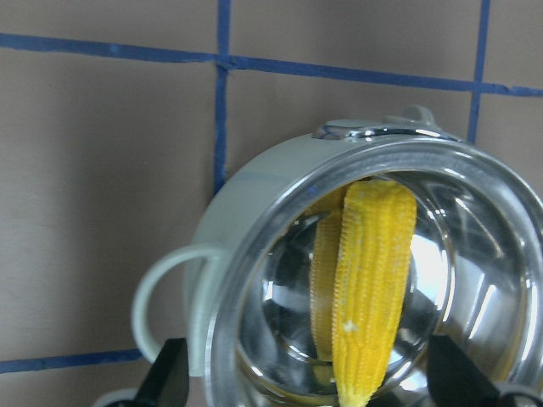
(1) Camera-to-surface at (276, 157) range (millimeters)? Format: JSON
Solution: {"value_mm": 296}
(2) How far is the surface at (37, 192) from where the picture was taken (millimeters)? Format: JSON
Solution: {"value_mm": 301}
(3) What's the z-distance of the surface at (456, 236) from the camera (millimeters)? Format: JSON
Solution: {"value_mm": 330}
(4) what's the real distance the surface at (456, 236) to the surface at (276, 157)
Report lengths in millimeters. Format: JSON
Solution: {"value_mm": 168}
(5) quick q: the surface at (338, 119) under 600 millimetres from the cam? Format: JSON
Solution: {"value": true}
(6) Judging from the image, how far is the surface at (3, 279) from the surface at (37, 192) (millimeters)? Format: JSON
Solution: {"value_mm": 73}
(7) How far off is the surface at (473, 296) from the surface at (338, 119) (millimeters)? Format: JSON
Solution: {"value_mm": 192}
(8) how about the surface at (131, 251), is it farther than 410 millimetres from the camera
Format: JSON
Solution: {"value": false}
